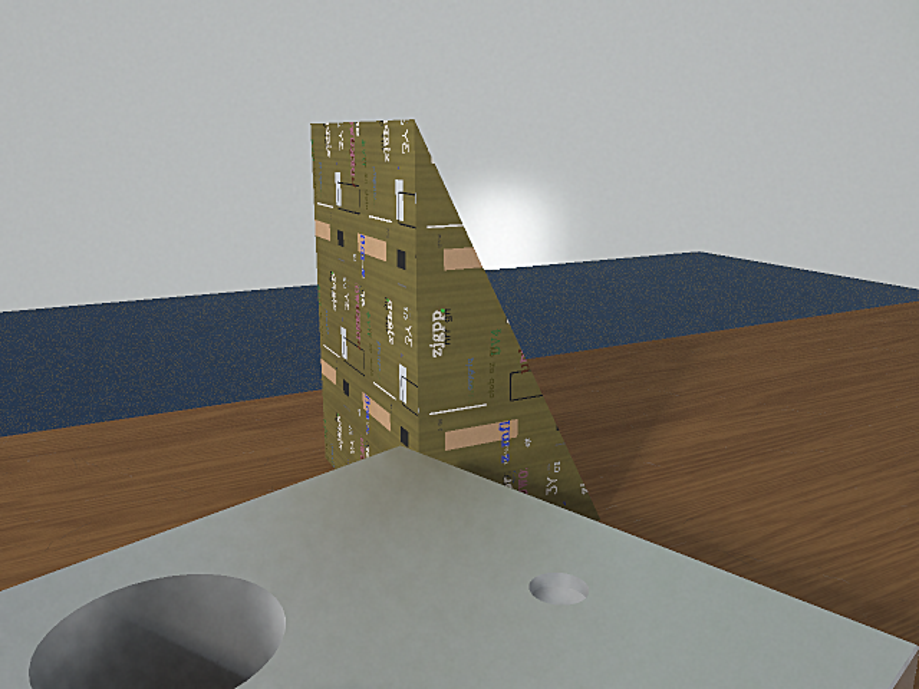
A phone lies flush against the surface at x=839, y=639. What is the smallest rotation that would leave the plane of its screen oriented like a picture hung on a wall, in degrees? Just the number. 90
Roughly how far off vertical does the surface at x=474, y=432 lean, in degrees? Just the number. 0
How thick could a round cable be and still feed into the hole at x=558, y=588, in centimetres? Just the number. 1.3
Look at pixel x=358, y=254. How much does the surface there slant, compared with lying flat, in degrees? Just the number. 90
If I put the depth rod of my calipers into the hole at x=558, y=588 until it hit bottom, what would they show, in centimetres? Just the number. 0.3
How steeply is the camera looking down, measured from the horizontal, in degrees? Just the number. 15
